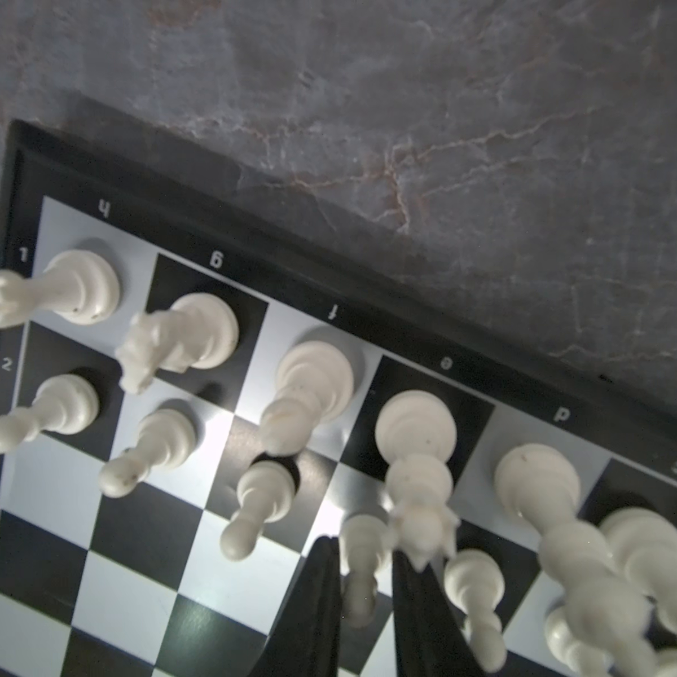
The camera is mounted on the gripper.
forward reach from the fingertips to the board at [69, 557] (cm): 1.9
alignment offset from the tool axis to the board (cm): left 9.5; down 2.8
jaw tip to the white pawn distance (cm): 0.3
